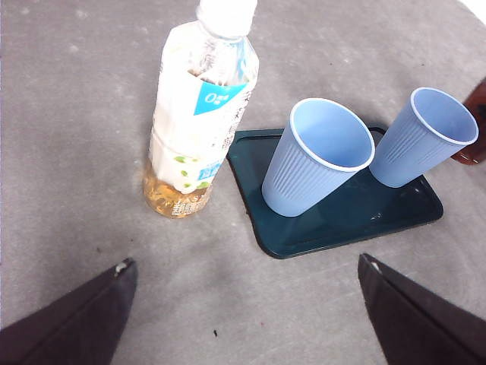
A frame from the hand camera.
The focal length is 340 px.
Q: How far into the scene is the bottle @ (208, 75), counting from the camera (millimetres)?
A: 202 millimetres
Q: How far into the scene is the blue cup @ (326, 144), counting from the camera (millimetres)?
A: 350 millimetres
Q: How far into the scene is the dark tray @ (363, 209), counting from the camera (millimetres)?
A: 410 millimetres
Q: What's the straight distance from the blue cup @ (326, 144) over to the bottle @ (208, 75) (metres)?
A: 0.182 metres
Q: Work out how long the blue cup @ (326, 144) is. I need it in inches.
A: 4.6 inches
